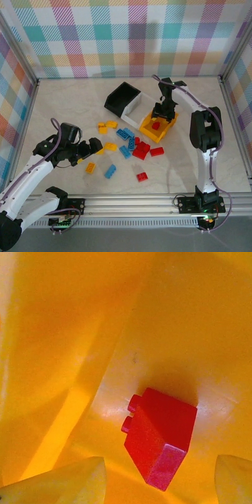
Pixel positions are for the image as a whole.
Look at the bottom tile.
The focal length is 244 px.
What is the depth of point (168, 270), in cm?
9.7
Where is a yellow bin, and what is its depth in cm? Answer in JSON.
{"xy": [251, 333], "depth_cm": 10.2}
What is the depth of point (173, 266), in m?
0.10
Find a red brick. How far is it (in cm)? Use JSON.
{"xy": [160, 435], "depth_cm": 9.7}
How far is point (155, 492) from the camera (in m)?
0.16
